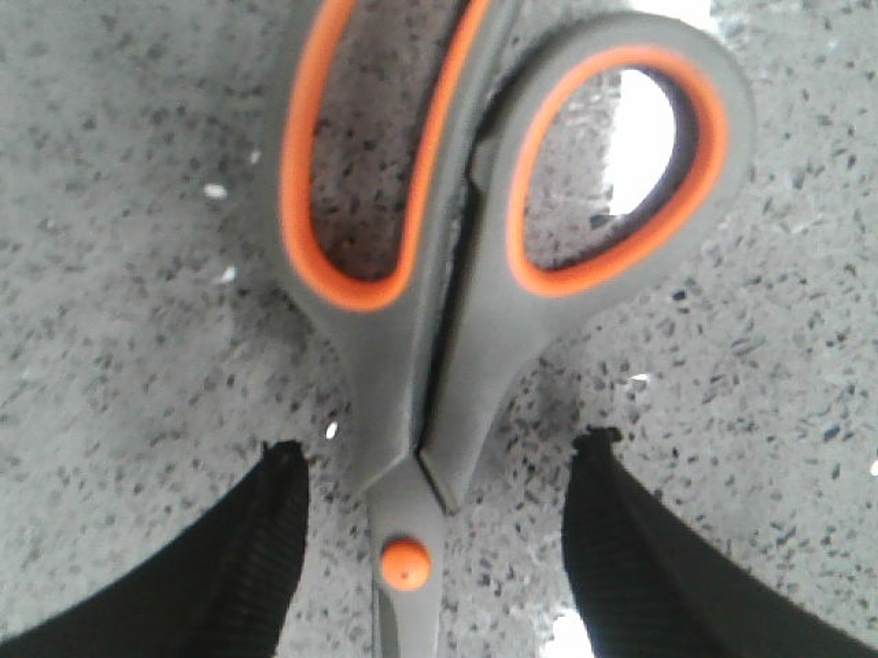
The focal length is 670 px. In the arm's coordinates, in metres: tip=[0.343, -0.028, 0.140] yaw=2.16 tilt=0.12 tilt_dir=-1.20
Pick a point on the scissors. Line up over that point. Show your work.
Scissors: pixel (452, 344)
Where the gripper would land: (446, 442)
Gap right in the image ≈ 0.000 m
Gap up in the image ≈ 0.020 m
Image right, in the arm's axes = (cos(yaw), sin(yaw)) = (cos(2.16), sin(2.16)) = (-0.556, 0.831)
Image up, in the arm's axes = (-sin(yaw), cos(yaw)) = (-0.831, -0.556)
Move = gap right · image right + gap up · image up = 0.000 · (-0.556, 0.831) + 0.020 · (-0.831, -0.556) = (-0.017, -0.011) m
New position = tip + move = (0.343, -0.028) + (-0.017, -0.011) = (0.326, -0.039) m
Length of the move = √((-0.017)² + (-0.011)²) = 0.02025 m
Lined up to begin with (within 0.02 m)? 0.02025 ≥ 0.02, so no
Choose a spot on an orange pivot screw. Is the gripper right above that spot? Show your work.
Orange pivot screw: pixel (404, 564)
Where the gripper would land: (446, 442)
Gap right in the image ≈ -0.007 m
Gap up in the image ≈ -0.027 m
Image right, in the arm's axes = (cos(yaw), sin(yaw)) = (cos(2.16), sin(2.16)) = (-0.556, 0.831)
Image up, in the arm's axes = (-sin(yaw), cos(yaw)) = (-0.831, -0.556)
Move = gap right · image right + gap up · image up = -0.007 · (-0.556, 0.831) + (-0.027) · (-0.831, -0.556) = (0.026, 0.009) m
New position = tip + move = (0.343, -0.028) + (0.026, 0.009) = (0.369, -0.019) m
Length of the move = √(0.026² + 0.009²) = 0.028 m
Lined up (within 0.02 m)? 0.028 ≥ 0.02, so no
